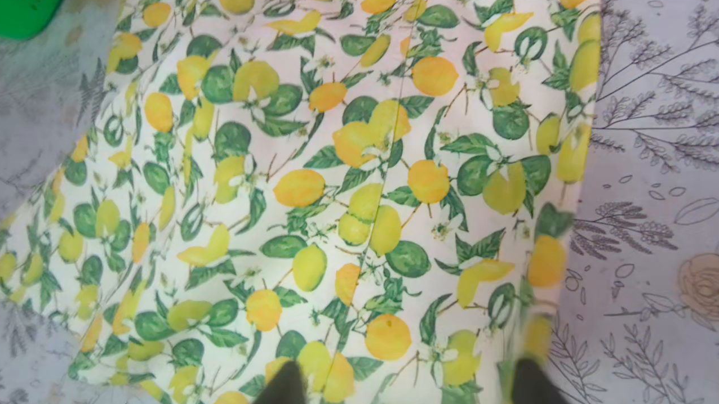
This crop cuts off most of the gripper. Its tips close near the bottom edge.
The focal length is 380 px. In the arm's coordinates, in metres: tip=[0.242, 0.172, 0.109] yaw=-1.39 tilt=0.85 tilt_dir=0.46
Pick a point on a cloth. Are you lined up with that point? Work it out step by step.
Cloth: pixel (344, 133)
Going straight down, the gripper lands at: (466, 354)
Error right in the picture ≈ -0.059 m
Error up in the picture ≈ 0.102 m
Picture right, in the arm's axes = (cos(yaw), sin(yaw)) = (cos(-1.39), sin(-1.39)) = (0.180, -0.984)
Picture up, in the arm's axes = (-sin(yaw), cos(yaw)) = (0.984, 0.180)
Move = error right · picture right + error up · picture up = -0.059 · (0.180, -0.984) + 0.102 · (0.984, 0.180) = (0.090, 0.076) m
New position = tip + move = (0.242, 0.172) + (0.090, 0.076) = (0.332, 0.248) m
Length of the move = √(0.090² + 0.076²) = 0.118 m
Lined up (within 0.02 m)? 0.118 ≥ 0.02, so no
